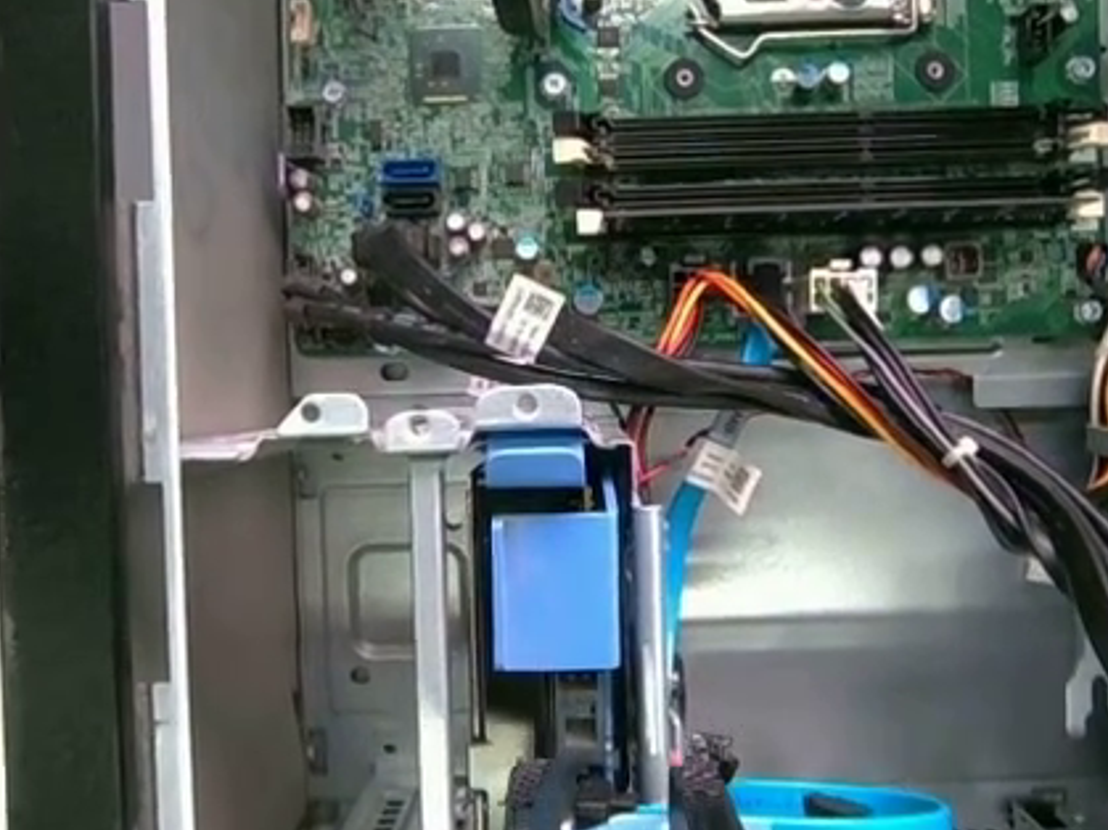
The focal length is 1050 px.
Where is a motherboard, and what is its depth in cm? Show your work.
Position in the image: (641, 17)
Edges: (284, 48), (1101, 48)
Size in the image = 1101 - 284 = 817 px
True size: about 24.6 cm
Depth = focal length * true size / size in the image = 1050 * 24.6 / 817 = 31.6 cm
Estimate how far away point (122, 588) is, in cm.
16.1
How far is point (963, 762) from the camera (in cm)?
33.1
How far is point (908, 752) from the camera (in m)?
0.332
